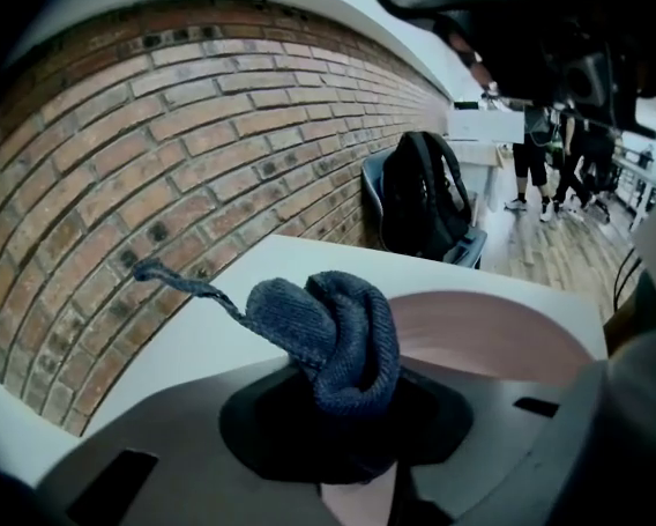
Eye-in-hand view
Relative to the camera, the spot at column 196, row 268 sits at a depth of 332 mm.
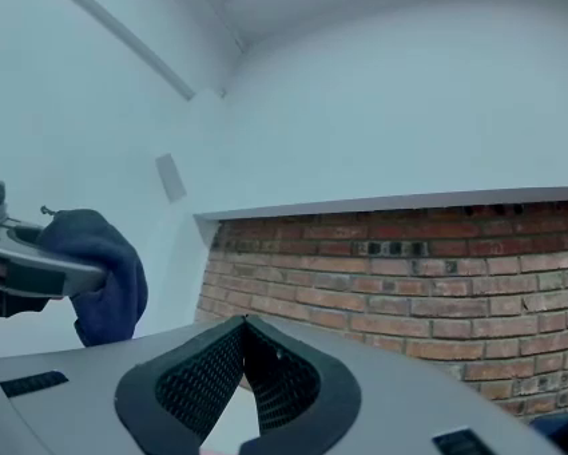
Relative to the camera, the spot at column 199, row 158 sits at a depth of 978 mm.
